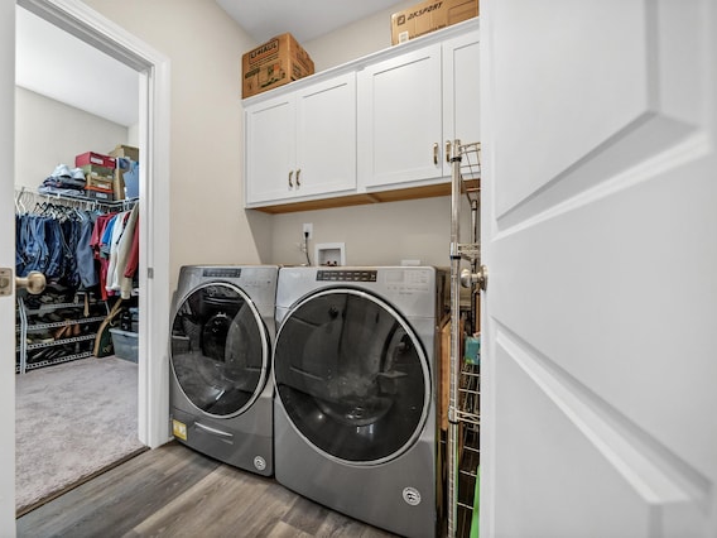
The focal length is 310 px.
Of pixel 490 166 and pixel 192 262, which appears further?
pixel 192 262

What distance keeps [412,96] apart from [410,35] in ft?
1.03

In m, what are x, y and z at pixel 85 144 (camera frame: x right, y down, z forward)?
(-3.09, -1.40, 3.37)

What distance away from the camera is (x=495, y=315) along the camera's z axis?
585 mm

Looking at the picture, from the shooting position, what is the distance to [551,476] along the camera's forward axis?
13.4 inches

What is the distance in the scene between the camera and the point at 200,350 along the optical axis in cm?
150

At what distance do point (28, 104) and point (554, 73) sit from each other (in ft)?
14.9

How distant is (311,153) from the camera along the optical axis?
1.85 metres

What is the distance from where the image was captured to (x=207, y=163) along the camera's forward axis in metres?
1.83

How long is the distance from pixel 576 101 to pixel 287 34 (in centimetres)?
213

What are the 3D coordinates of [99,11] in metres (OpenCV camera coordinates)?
(-1.14, -1.13, 1.32)

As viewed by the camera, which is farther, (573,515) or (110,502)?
(110,502)

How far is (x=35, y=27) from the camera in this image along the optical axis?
6.94 ft

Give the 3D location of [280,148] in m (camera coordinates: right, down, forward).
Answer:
(-0.50, -0.76, 1.94)

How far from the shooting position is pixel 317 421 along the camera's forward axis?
1.22m

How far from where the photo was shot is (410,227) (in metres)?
1.93

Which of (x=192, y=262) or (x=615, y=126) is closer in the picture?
(x=615, y=126)

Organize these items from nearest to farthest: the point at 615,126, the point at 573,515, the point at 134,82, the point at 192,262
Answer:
the point at 615,126
the point at 573,515
the point at 192,262
the point at 134,82

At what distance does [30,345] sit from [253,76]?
2.92 m

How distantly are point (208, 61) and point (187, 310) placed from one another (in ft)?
4.89

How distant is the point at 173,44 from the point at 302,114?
75 cm

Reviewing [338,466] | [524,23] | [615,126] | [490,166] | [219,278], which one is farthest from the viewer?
[219,278]

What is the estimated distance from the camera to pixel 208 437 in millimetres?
1456
